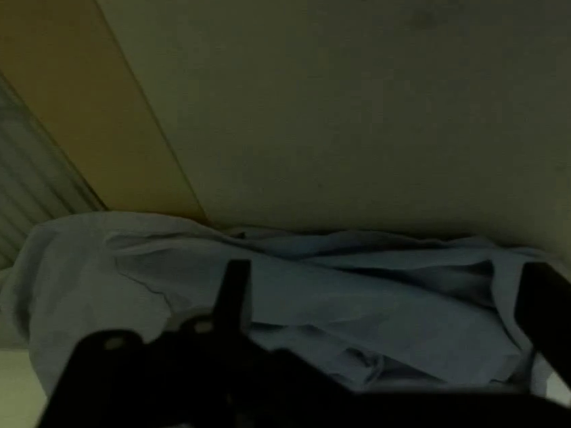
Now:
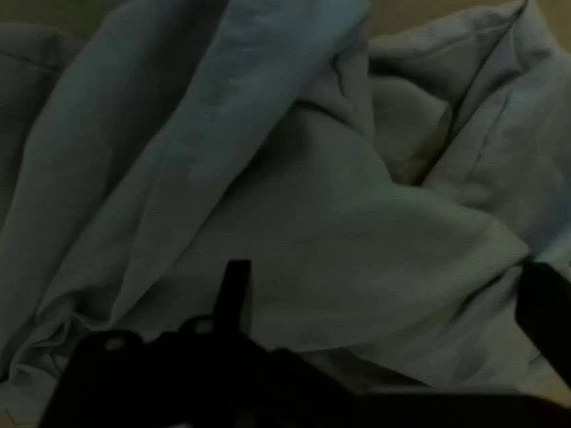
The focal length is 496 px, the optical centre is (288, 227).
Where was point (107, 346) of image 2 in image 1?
on the gripper
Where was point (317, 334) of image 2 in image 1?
out of view
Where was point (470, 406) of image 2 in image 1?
on the gripper
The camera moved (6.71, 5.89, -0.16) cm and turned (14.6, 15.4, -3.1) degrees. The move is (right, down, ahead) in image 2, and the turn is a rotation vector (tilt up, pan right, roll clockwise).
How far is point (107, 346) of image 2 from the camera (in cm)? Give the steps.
Same point in image 1: it moves with the camera, so can't triangulate
Depth ≈ 10.5 cm
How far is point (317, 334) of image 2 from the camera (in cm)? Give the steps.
Same point in image 1: out of view, so can't triangulate
Depth ≈ 20.1 cm
